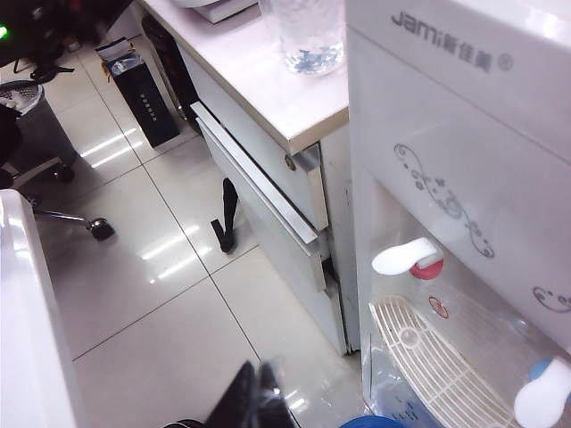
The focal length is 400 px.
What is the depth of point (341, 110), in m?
0.442
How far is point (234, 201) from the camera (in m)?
1.221
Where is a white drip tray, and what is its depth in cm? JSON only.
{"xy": [452, 391], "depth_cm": 41.5}
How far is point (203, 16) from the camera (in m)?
0.613
